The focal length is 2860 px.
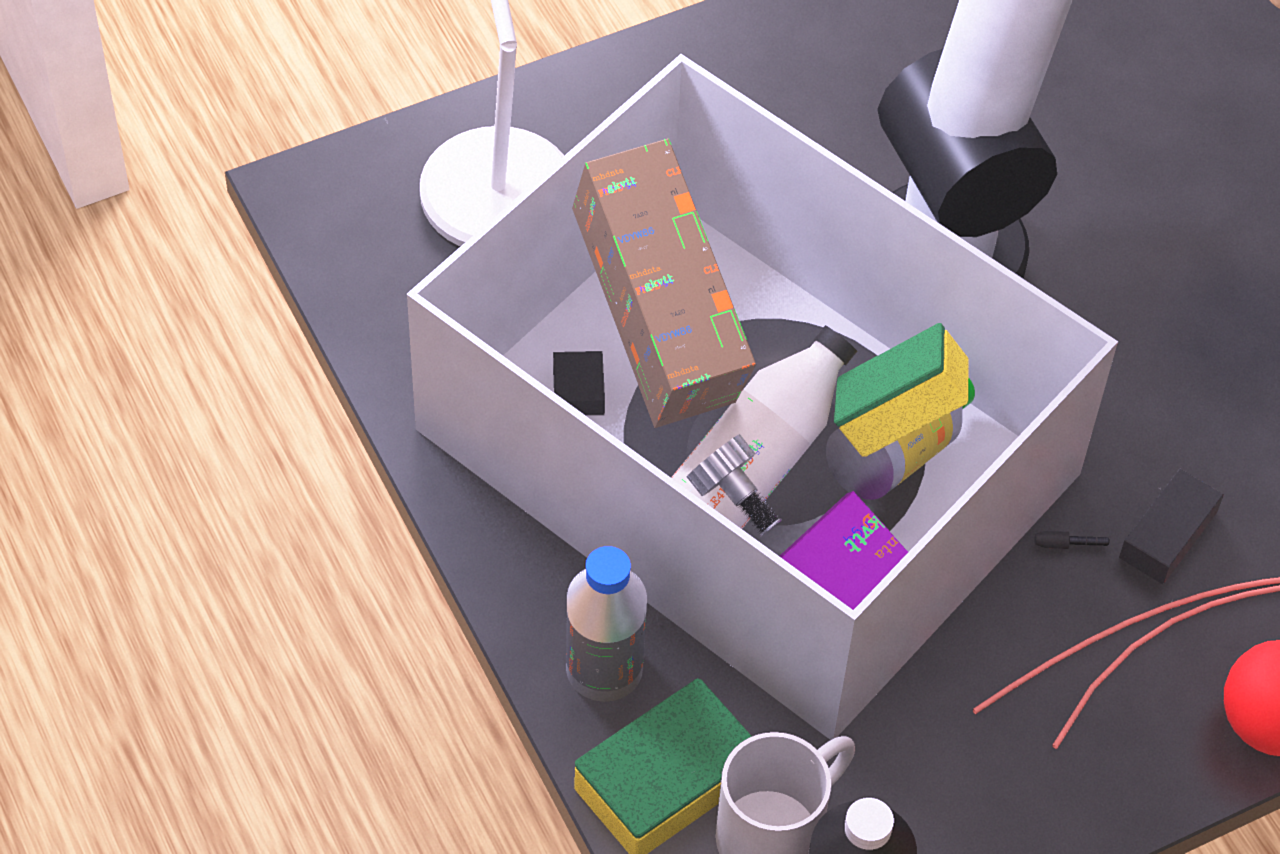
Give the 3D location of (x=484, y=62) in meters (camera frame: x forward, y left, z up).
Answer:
(3.397, 0.185, 0.433)

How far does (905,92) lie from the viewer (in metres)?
2.110

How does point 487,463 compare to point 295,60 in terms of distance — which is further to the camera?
point 295,60

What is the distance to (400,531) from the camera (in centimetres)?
302.6

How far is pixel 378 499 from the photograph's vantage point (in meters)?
3.048

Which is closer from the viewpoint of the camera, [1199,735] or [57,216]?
[1199,735]

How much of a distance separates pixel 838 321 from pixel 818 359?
18.6cm

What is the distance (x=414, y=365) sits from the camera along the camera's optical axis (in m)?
2.078

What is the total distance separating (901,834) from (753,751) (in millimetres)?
130

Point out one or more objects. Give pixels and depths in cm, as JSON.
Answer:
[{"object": "bottle", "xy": [774, 419], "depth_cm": 201.6}, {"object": "bolt", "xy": [734, 481], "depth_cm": 198.1}]

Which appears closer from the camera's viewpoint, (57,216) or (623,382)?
(623,382)

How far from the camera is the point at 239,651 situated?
293.9cm

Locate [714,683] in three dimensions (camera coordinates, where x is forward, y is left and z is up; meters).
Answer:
(2.036, -0.053, -0.183)

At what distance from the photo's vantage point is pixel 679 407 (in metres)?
1.992

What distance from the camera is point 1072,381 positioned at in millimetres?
1984

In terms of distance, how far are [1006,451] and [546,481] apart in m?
0.335

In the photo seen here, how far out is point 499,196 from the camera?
7.399ft

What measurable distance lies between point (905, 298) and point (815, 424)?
0.166 m
